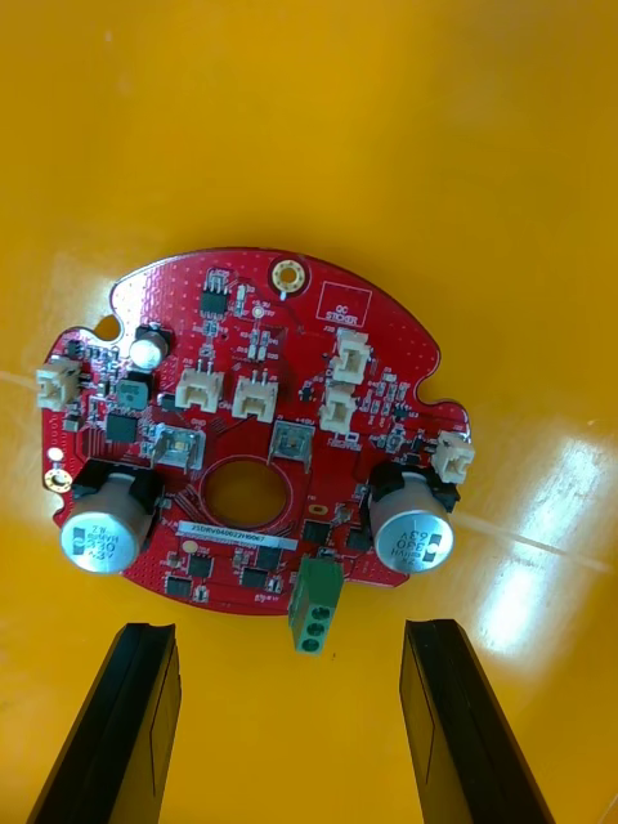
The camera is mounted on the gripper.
1. Can you estimate how wide the board located at (x=256, y=426) actually is?
1) 4.1 centimetres
2) 8.9 centimetres
2) 8.9 centimetres
2. How far is the board located at (x=256, y=426) from me, looking through this camera?
1) 10.7 centimetres
2) 5.2 centimetres
3) 2.5 centimetres
4) 22.2 centimetres
1) 10.7 centimetres
